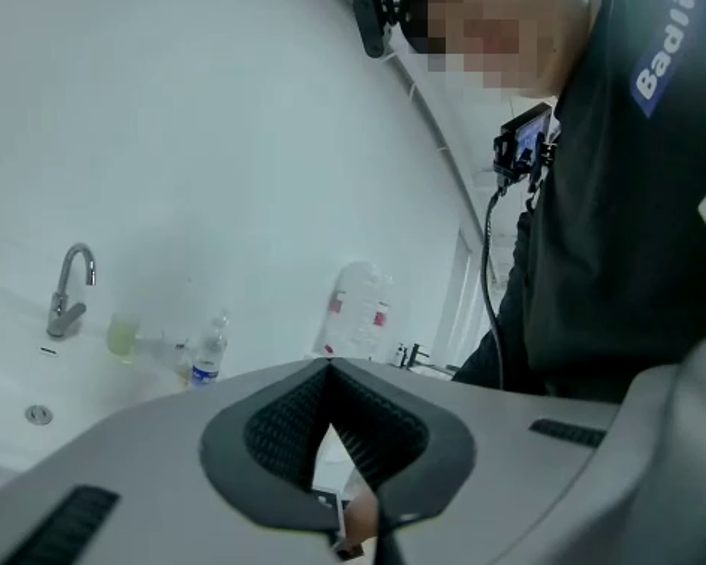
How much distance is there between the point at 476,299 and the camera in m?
3.877

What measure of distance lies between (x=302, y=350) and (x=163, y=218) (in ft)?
2.544

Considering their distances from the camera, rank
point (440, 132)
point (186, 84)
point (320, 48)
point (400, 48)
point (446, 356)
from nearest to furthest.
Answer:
point (186, 84), point (320, 48), point (400, 48), point (440, 132), point (446, 356)

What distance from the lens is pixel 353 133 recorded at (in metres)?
1.033

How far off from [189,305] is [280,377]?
2.349 feet

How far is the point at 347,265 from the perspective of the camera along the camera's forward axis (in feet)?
3.698

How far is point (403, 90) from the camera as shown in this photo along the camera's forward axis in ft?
4.393

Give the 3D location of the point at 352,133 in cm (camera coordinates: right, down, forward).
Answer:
(1.0, -77.1, 102.3)

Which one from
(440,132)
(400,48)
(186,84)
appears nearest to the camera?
(186,84)

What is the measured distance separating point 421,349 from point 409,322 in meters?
0.316

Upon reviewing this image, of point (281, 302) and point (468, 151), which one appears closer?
point (281, 302)

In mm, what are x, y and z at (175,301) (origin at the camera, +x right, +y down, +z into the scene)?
(-540, 73, 579)

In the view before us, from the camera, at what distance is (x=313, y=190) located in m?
0.911

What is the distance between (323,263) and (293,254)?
6.87 inches

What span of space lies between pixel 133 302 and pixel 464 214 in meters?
3.176

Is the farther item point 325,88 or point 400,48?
point 400,48

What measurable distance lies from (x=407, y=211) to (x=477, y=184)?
4.590 ft

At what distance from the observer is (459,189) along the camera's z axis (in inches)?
97.51

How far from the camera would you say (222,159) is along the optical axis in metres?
0.599

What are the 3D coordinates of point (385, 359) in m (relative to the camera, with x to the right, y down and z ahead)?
(0.234, 0.556, 1.616)

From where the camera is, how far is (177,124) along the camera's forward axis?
18.20 inches

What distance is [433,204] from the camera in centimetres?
188.6
